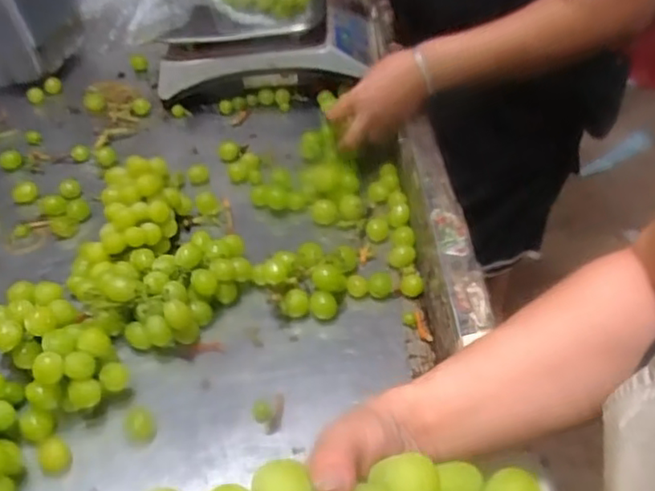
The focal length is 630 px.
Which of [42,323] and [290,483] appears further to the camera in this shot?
[42,323]

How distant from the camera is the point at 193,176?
76.9cm

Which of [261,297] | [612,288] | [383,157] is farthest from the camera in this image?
[383,157]

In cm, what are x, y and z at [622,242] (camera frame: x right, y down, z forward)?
(94.4, -0.9, 201.9)

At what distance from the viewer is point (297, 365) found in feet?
1.891

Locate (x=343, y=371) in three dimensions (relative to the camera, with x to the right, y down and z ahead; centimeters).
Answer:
(1.4, 11.4, 56.7)

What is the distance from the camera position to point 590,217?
2.032 m

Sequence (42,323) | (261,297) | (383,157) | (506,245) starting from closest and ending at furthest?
(42,323) → (261,297) → (383,157) → (506,245)

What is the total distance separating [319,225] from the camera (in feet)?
2.386

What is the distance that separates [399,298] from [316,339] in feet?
0.320

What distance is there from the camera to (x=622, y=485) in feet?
0.644

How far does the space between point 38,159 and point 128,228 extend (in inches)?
11.37

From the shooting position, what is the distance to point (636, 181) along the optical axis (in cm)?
206.9

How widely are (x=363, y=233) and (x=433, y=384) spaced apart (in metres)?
0.373

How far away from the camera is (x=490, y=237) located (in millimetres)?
939

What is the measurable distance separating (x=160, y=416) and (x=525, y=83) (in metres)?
0.522

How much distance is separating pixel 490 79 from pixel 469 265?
25.2 centimetres

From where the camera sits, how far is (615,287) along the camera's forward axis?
1.199 feet

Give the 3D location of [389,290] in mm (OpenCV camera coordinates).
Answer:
(63, 46, 638)

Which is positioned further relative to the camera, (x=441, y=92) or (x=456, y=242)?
(x=441, y=92)

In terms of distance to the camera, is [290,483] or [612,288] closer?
[290,483]

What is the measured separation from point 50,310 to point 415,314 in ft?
1.094

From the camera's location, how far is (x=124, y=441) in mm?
540
